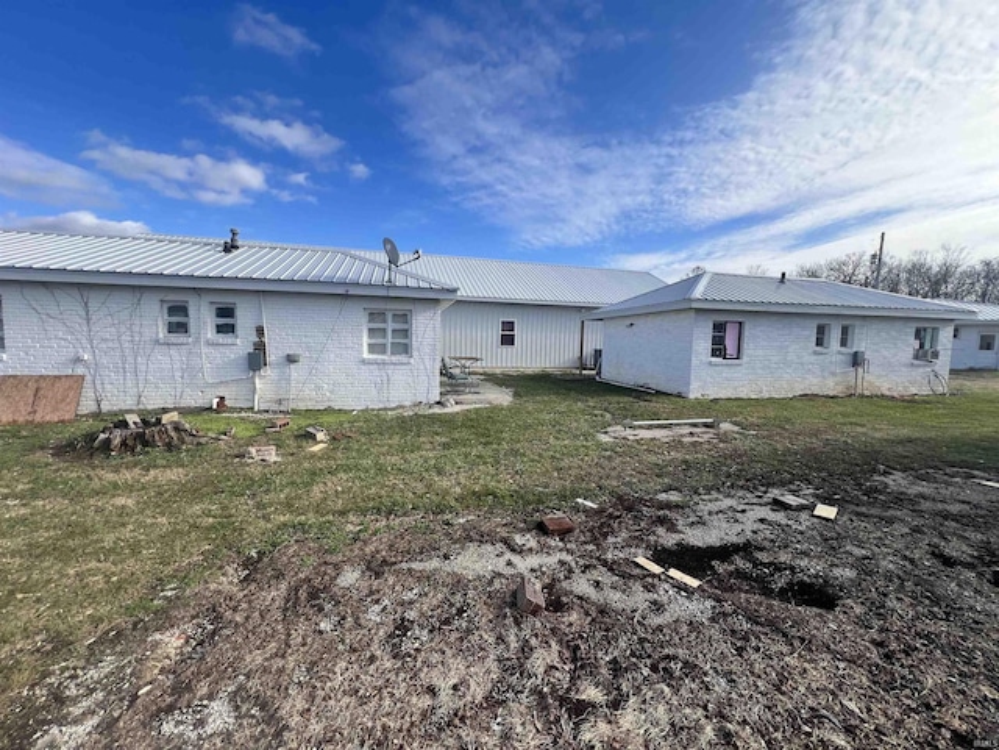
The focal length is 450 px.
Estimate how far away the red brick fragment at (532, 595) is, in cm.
275.6
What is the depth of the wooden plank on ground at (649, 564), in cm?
331.3
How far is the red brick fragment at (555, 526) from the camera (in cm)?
388.9
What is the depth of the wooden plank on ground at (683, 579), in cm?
315.4
